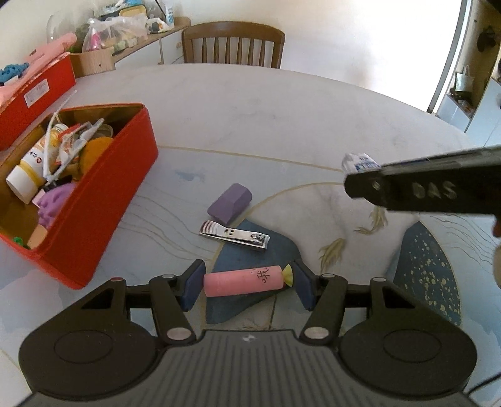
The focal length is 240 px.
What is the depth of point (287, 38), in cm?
84.8
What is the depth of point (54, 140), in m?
0.202
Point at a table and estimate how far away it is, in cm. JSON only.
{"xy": [281, 125], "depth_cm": 29.3}
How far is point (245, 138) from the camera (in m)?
0.272
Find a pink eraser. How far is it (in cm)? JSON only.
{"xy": [246, 281], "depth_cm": 14.4}
